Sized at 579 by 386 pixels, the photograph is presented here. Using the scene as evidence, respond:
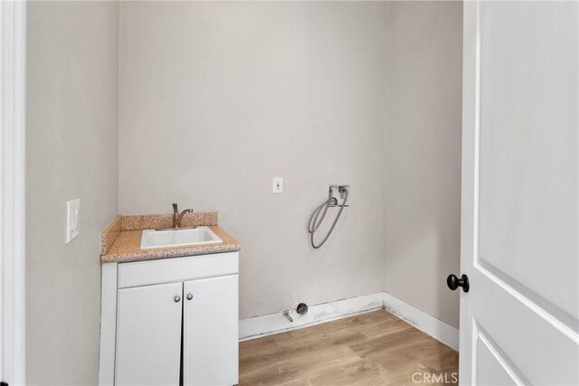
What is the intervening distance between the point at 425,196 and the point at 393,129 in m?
0.68

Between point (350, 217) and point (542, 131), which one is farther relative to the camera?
point (350, 217)

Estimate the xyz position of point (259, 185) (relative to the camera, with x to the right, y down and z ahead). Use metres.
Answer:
(-0.22, -0.05, 2.28)

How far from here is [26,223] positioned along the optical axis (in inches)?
23.5

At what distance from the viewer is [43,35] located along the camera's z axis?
27.0 inches

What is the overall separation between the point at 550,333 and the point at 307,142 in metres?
2.00

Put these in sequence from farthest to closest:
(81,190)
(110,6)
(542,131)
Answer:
(110,6) → (81,190) → (542,131)

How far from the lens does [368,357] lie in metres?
1.99

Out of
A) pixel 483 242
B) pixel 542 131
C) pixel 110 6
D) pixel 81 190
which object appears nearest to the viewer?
pixel 542 131

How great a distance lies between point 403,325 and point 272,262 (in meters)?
1.15

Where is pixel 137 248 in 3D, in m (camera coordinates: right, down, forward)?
(-0.74, 0.27, 1.52)

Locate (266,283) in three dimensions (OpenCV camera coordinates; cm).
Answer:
(-17, 67, 231)

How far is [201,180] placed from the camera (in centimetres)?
211

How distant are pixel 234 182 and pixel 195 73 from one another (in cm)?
77

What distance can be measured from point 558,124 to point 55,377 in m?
1.25

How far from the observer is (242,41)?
220 cm

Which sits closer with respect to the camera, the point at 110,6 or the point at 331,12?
the point at 110,6

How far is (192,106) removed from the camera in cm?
208

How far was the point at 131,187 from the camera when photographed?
194 cm

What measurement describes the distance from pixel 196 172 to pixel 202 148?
0.54 feet

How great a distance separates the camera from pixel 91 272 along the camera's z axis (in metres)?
1.21

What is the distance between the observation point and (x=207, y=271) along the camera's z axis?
156 cm

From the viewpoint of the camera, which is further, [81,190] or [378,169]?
[378,169]
